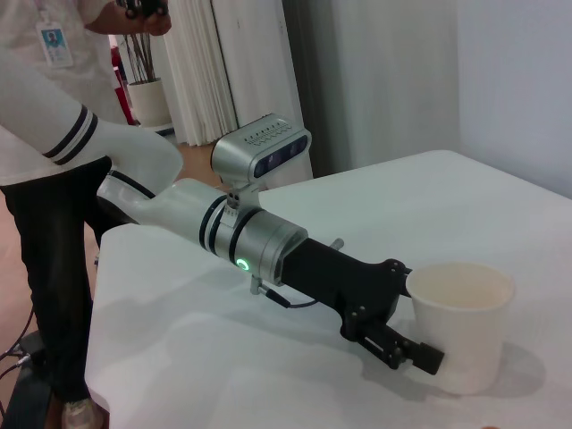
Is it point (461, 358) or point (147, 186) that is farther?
point (147, 186)

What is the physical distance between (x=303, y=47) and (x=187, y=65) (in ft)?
5.689

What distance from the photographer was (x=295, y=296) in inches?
23.43

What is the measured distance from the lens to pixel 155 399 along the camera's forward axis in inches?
18.47

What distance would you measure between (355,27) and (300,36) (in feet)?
1.573

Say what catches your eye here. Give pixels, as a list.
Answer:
- person (54, 178)

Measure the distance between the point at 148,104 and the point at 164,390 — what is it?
3700mm

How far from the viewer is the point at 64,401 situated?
1408 millimetres

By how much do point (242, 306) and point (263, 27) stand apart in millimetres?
1589

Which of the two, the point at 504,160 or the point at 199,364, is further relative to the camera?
the point at 504,160

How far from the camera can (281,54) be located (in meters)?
1.868

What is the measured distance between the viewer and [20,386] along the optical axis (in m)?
1.546

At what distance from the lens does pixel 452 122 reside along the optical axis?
3.481 ft

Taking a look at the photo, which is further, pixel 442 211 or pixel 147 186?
pixel 442 211

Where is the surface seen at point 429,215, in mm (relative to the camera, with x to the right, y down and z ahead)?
(189, 0, 747)

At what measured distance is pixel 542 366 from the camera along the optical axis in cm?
44.7

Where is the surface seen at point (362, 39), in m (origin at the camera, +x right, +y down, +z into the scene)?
(0.180, -0.450, 1.391)

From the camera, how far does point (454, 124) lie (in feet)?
3.470
